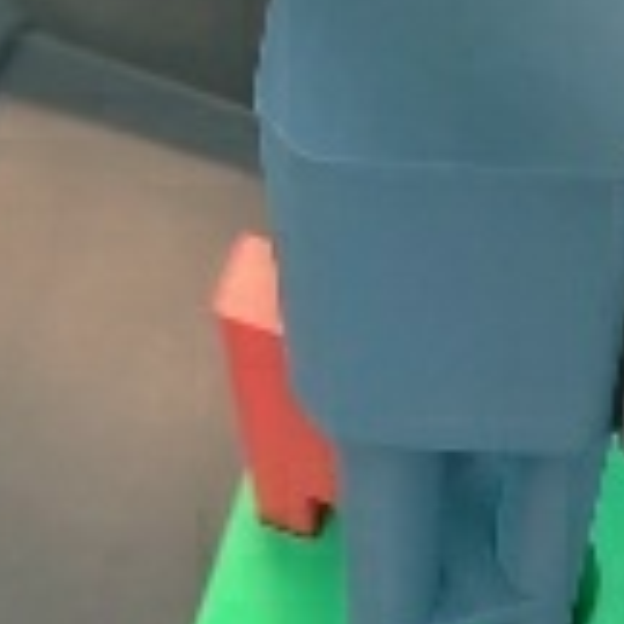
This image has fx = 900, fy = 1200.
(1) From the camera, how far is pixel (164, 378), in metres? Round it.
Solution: Pixel (164, 378) appears at a camera distance of 0.45 metres.
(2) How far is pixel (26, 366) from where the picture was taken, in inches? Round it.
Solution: Along the camera's viewing axis, pixel (26, 366) is 18 inches out.
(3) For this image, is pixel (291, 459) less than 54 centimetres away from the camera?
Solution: Yep.
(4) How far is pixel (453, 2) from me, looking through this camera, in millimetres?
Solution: The camera sees pixel (453, 2) at a depth of 126 millimetres.
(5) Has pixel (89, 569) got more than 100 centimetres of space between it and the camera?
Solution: Nope.
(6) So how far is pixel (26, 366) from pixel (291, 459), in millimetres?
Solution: The estimated distance from pixel (291, 459) to pixel (26, 366) is 192 millimetres.
